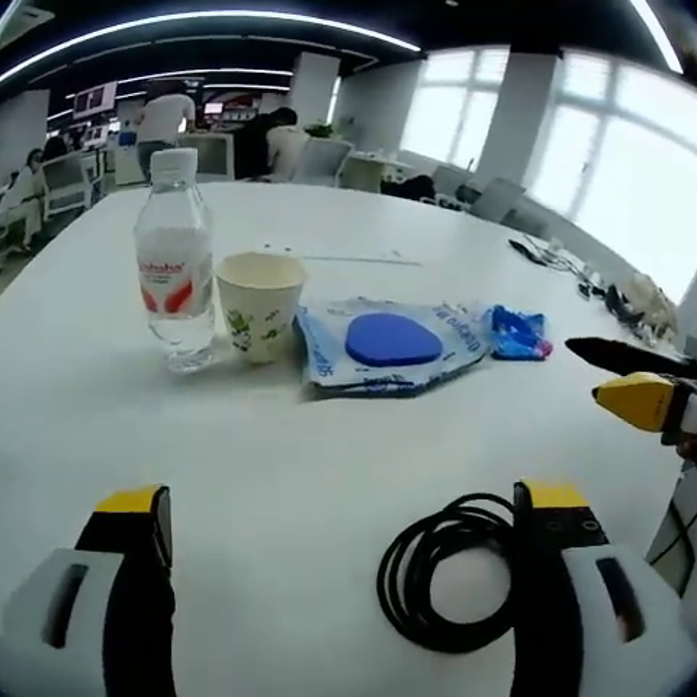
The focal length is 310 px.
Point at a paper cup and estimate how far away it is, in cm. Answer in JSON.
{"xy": [257, 302], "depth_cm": 21.7}
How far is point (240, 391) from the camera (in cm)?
24.1
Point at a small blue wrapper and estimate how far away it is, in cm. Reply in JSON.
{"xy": [517, 331], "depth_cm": 38.2}
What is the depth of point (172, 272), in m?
0.176
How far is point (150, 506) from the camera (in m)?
0.082
